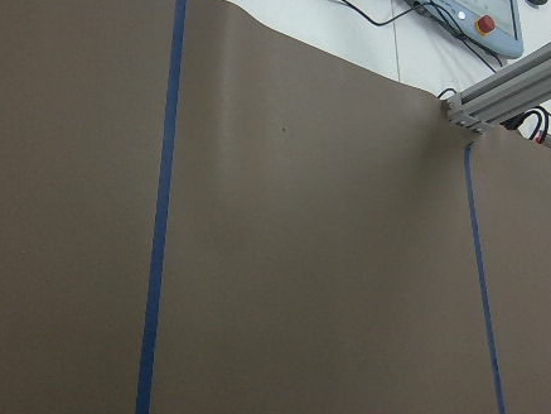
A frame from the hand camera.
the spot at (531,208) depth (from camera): 30.8 in
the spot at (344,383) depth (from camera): 20.7 in
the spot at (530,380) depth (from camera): 26.5 in
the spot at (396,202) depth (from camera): 25.0 in
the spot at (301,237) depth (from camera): 21.5 in
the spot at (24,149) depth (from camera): 16.6 in
